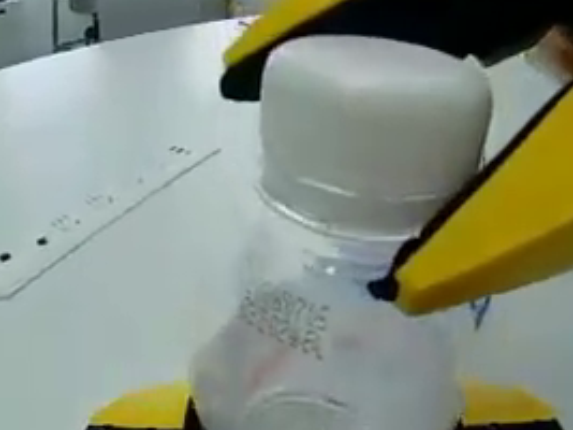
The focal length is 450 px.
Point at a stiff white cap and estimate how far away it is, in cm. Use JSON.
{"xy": [376, 127], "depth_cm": 5.1}
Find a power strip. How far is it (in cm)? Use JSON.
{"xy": [86, 218], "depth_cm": 32.8}
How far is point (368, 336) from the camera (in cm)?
6.9
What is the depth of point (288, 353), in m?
0.07
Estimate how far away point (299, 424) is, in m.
0.07
